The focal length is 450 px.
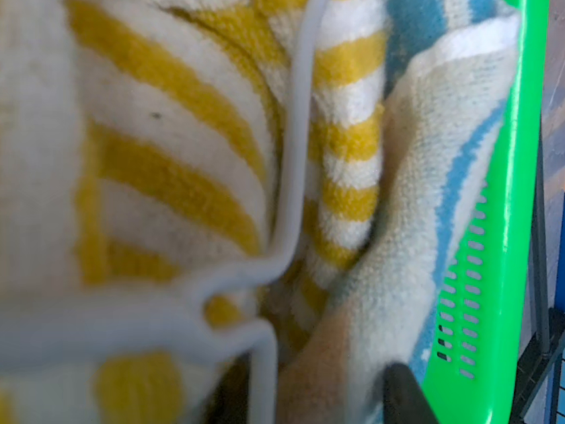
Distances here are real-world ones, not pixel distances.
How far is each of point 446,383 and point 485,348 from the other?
0.031m

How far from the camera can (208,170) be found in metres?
0.075

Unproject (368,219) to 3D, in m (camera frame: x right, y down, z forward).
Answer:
(0.020, 0.001, 0.101)

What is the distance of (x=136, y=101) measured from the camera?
0.224 feet

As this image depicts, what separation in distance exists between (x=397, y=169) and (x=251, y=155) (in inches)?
1.27

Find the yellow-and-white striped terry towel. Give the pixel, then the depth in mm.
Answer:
[173, 72], 72 mm

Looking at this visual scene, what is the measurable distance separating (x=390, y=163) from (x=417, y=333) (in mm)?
33

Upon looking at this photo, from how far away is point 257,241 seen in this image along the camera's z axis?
85 mm

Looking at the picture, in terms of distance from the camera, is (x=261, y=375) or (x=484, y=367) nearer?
(x=261, y=375)

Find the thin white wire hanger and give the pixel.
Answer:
(300, 65)

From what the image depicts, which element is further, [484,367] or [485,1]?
[484,367]

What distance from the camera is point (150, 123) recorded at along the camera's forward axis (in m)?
0.069

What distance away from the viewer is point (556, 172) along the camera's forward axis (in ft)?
1.603

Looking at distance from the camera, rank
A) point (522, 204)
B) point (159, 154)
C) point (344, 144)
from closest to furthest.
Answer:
point (159, 154), point (344, 144), point (522, 204)

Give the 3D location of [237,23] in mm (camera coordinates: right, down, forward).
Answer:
(-8, -32, 79)

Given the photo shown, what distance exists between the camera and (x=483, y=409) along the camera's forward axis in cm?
23.6

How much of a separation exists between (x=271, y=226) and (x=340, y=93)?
0.092 ft

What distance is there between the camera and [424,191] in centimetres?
9.0

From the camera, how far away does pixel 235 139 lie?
80 mm
